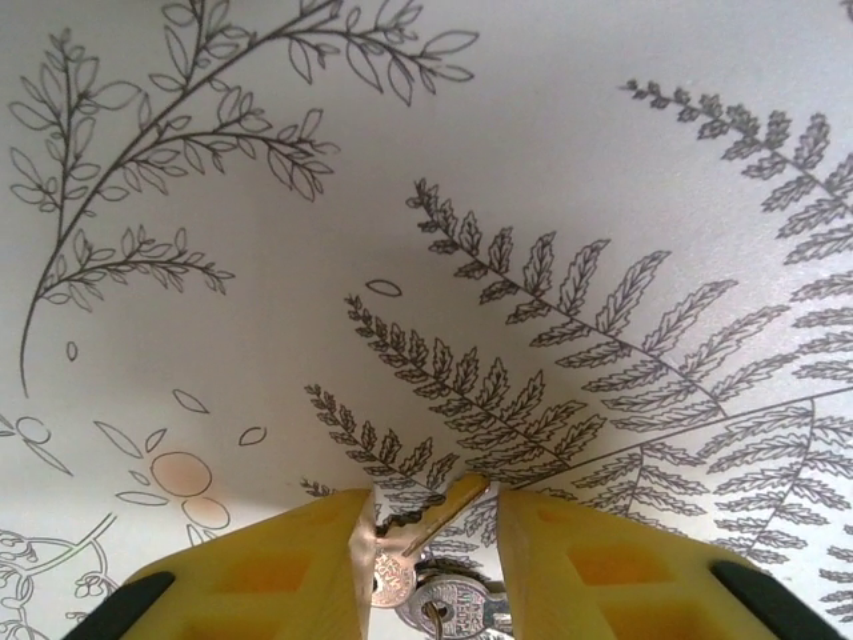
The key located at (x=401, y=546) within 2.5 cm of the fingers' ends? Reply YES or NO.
YES
